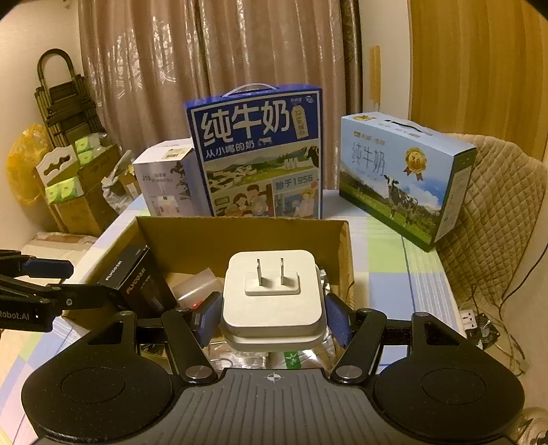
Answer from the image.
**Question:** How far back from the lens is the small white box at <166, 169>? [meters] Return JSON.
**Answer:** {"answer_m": 0.449}

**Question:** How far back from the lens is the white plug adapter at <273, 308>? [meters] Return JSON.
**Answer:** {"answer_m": 0.123}

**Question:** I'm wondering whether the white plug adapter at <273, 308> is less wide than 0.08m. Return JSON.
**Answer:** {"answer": true}

